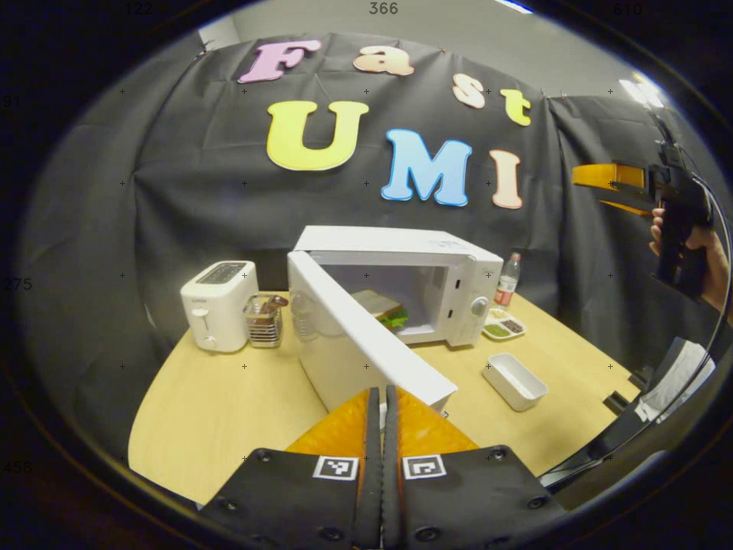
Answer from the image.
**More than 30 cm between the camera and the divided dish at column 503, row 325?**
yes

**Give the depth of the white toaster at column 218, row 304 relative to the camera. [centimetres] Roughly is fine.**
Maybe 44 cm.

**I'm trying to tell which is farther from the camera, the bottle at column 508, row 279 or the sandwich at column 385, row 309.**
Looks like the bottle.

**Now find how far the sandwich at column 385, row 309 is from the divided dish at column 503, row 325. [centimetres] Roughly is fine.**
Estimated: 40 cm.

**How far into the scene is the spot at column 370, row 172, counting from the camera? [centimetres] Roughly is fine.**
Roughly 78 cm from the viewpoint.

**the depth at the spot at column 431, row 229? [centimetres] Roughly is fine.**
Roughly 91 cm from the viewpoint.

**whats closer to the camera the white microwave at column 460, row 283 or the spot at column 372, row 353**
Closer: the spot at column 372, row 353

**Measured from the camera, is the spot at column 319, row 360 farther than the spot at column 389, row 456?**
yes

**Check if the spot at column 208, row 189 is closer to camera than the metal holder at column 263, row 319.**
no

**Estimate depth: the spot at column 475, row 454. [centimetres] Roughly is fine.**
It's about 6 cm away.

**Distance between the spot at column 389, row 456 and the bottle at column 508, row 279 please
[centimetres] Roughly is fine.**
Somewhere around 83 cm.

